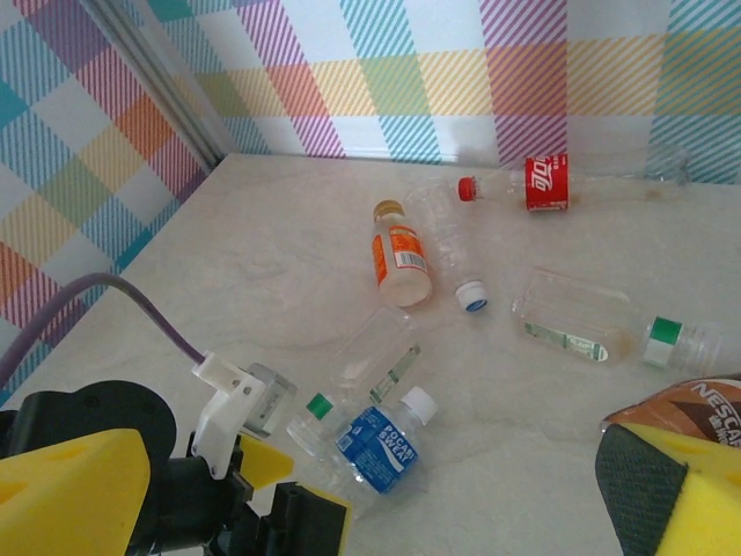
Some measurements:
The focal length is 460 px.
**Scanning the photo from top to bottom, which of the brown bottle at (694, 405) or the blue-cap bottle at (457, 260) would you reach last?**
the brown bottle

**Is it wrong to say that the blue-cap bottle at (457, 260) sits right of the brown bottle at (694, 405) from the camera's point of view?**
yes

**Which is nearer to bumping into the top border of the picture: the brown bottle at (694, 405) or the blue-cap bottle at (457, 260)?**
the blue-cap bottle

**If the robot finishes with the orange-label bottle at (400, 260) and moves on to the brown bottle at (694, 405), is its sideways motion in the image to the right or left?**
right

